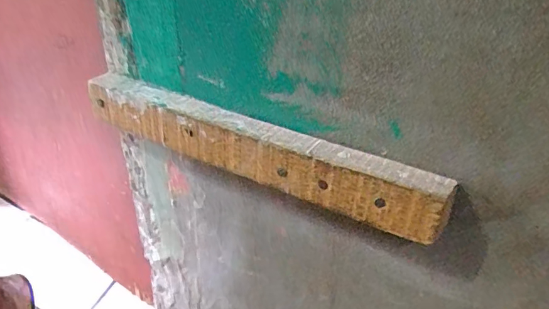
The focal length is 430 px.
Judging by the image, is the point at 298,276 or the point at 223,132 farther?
the point at 298,276

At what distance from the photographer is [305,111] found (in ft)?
1.08

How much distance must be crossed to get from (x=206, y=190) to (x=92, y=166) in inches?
15.67

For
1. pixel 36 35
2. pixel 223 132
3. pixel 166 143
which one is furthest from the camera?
pixel 36 35

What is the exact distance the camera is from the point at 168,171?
44.6 cm

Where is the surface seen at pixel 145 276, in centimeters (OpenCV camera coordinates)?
(-23.4, 22.0, 77.7)

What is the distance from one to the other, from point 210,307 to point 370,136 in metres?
0.32

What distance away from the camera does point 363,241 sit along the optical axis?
346 millimetres

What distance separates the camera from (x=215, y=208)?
0.42 meters

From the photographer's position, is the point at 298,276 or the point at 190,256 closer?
the point at 298,276

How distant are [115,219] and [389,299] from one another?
1.733 feet

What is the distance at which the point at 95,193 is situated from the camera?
2.481ft

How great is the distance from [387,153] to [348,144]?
0.03 metres

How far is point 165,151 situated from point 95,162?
34.4cm

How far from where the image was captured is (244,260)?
441 mm

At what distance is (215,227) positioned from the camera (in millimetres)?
436

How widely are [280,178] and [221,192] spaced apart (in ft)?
0.32

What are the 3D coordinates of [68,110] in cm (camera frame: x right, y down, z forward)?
(-35.2, -7.5, 73.5)

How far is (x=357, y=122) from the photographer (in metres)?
0.31

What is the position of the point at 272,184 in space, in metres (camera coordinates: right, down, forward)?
(-0.002, 0.024, 0.336)

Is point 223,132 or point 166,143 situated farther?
point 166,143

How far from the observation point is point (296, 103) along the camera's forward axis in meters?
0.33

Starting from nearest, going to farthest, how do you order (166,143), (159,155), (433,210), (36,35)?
(433,210) < (166,143) < (159,155) < (36,35)
